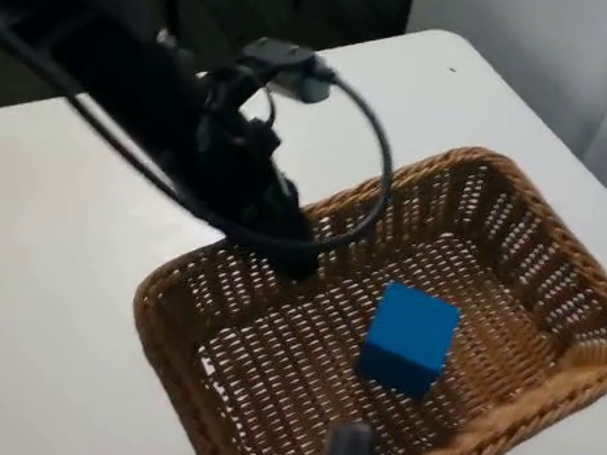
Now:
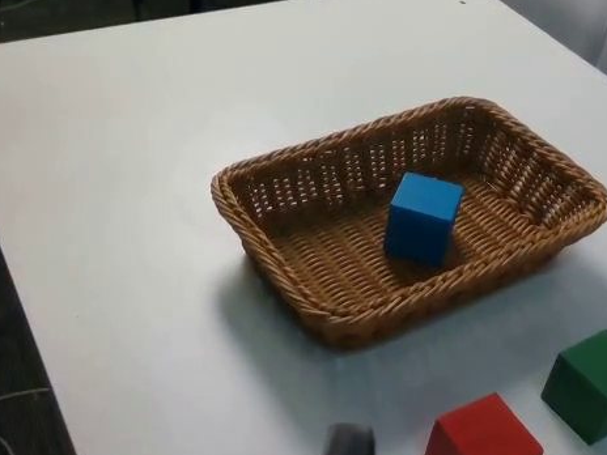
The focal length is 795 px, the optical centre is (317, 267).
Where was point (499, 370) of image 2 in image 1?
out of view
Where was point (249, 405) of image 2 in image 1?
out of view
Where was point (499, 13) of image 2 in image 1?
[489, 84]
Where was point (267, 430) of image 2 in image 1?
out of view
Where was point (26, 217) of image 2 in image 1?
out of view
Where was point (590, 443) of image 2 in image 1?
out of view
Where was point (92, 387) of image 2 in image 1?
out of view
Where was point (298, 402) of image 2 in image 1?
out of view
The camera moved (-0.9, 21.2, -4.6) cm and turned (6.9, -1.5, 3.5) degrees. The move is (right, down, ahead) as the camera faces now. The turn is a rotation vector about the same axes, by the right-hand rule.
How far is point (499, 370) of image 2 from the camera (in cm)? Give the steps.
Same point in image 1: out of view, so can't triangulate
Estimated depth ~ 59.8 cm
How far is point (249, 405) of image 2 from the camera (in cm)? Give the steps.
Same point in image 1: out of view, so can't triangulate
Estimated depth ~ 55.4 cm
